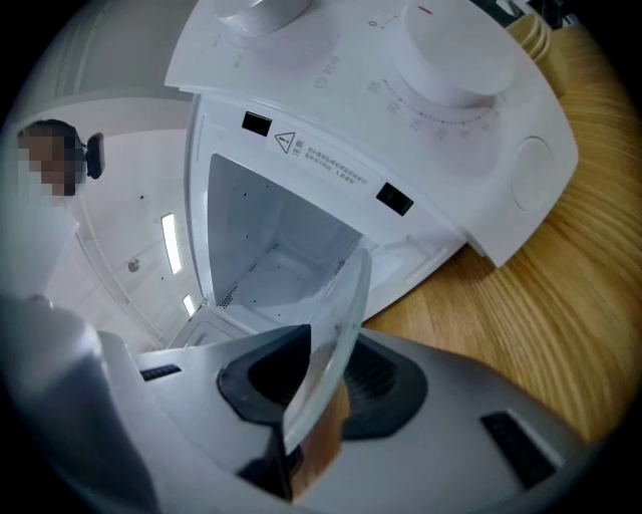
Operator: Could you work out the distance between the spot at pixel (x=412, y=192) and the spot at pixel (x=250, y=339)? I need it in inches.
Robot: 5.1 in
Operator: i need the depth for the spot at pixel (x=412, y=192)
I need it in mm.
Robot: 82 mm
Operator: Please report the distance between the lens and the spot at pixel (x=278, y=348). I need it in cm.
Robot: 7.0 cm
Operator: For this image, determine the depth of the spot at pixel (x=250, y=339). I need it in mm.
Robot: 74 mm
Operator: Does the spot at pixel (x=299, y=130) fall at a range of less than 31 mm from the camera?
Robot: no
